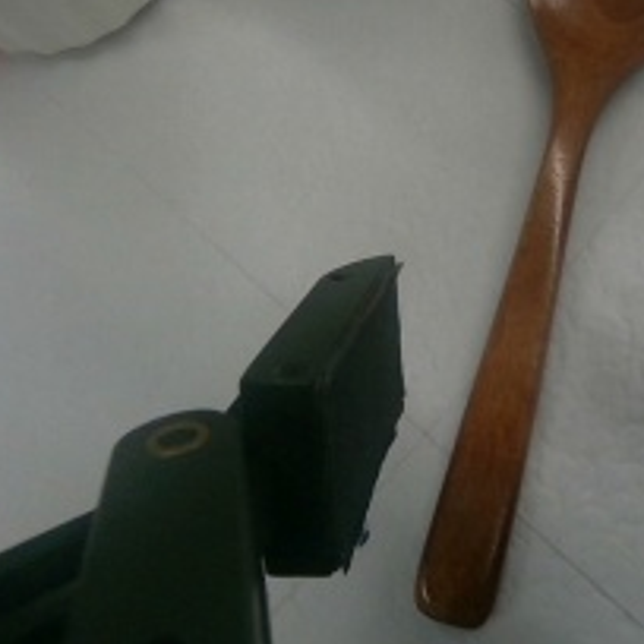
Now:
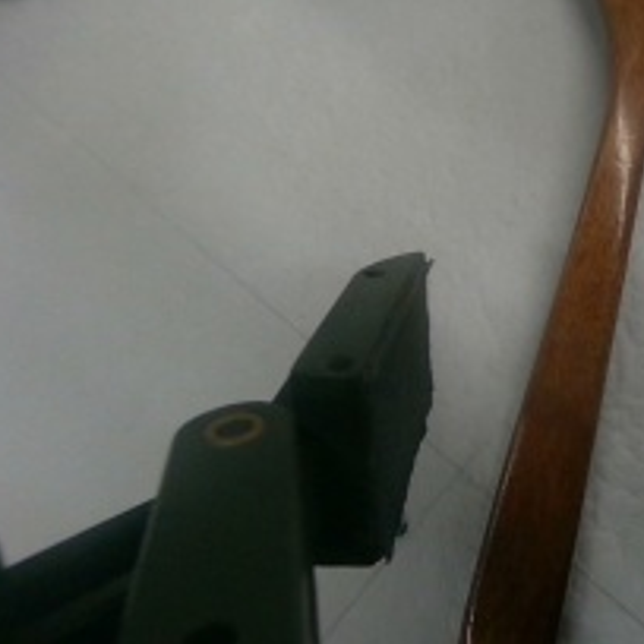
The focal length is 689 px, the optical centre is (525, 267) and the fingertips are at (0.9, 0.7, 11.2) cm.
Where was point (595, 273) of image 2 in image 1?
[536, 264]
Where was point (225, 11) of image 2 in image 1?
[253, 67]
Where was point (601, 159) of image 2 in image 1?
[542, 175]
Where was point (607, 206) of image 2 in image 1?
[546, 210]
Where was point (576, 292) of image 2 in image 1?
[521, 279]
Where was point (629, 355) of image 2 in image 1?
[571, 338]
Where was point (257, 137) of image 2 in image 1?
[271, 163]
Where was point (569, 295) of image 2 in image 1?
[515, 282]
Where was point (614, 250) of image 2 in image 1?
[551, 246]
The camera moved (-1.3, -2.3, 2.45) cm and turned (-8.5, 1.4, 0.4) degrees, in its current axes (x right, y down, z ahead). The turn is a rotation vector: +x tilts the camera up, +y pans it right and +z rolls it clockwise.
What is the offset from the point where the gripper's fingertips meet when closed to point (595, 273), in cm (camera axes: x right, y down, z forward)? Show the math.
Match in image 1: (536, 264)
Lens distortion: small
Without the rotation = (536, 264) rotated by (8.5, -1.4, -0.4) degrees = (519, 161)
Parallax in y = 161 - 273 = -112 px
Pixels from centre = 161 - 267 = -106 px
Depth = (focal length * move down - pixels from centre * move ahead) / parallax = (689 * (-2.3) - (-106) * 2.45) / (-112) = (-1584.7 - (-259.7)) / (-112) = -1325 / (-112) = 11.8 cm
Right of the camera = (x - centre x) * depth / focal length = (595 - 525) * 11.8 / 689 = 1.2 cm
Down from the camera = (y - centre y) * depth / focal length = (273 - 267) * 11.8 / 689 = 0.1 cm
Offset = (right, down, depth) - fingertips = (1.2, 0.1, 11.8) - (0.9, 0.7, 11.2) = (0.3, -0.6, 0.6) cm
If I closed now, would that point be between the fingertips? maybe
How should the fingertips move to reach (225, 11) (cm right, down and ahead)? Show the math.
Match in image 1: (253, 67)
Lens distortion: small
Without the rotation = (253, 67) rotated by (8.5, -1.4, -0.4) degrees = (215, -50)
Parallax in y = -50 - 11 = -61 px
Pixels from centre = -50 - 267 = -317 px
Depth = (focal length * move down - pixels from centre * move ahead) / parallax = (689 * (-2.3) - (-317) * 2.45) / (-61) = (-1584.7 - (-776.65)) / (-61) = -808.05 / (-61) = 13.2 cm
Right of the camera = (x - centre x) * depth / focal length = (225 - 525) * 13.2 / 689 = -5.7 cm
Down from the camera = (y - centre y) * depth / focal length = (11 - 267) * 13.2 / 689 = -4.9 cm
Offset = (right, down, depth) - fingertips = (-5.7, -4.9, 13.2) - (0.9, 0.7, 11.2) = (-6.6, -5.6, 2.0) cm
If I closed now, would that point be between the fingertips? no
